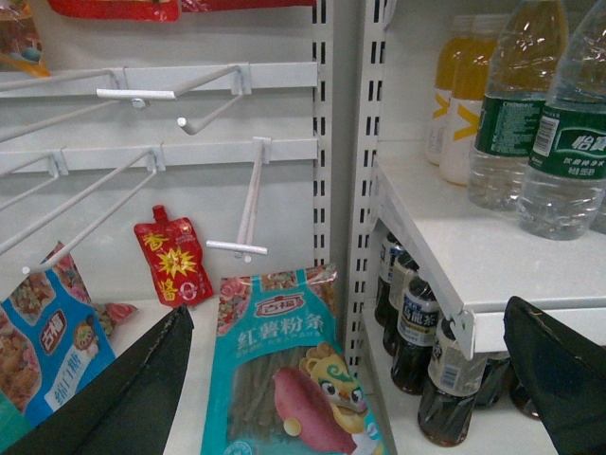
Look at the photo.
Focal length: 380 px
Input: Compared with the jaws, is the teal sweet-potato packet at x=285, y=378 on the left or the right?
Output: Left!
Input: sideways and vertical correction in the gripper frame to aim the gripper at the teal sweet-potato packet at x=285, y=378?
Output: Shift 0.038 m left and 0.299 m down.
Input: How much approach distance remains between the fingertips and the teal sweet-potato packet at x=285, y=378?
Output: Something like 0.225 m.
